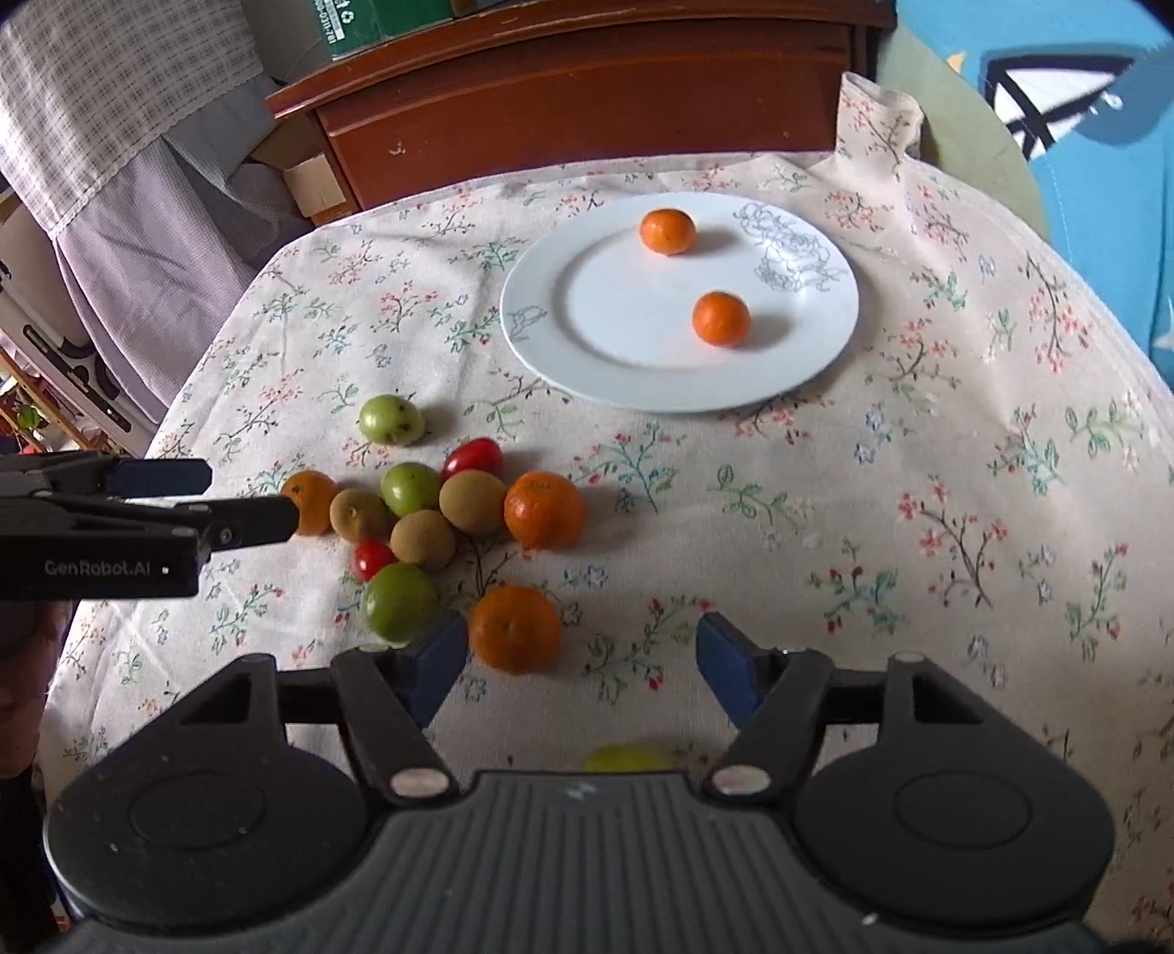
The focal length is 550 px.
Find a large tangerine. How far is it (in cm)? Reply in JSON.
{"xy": [544, 508], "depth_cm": 21.0}
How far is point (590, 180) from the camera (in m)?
0.383
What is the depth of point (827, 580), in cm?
19.2
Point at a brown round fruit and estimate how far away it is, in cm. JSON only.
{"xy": [477, 501], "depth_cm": 22.2}
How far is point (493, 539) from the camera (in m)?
0.236
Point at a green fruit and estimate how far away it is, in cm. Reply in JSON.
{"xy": [398, 600], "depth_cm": 20.2}
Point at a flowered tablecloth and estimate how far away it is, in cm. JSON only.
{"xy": [916, 455], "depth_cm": 20.8}
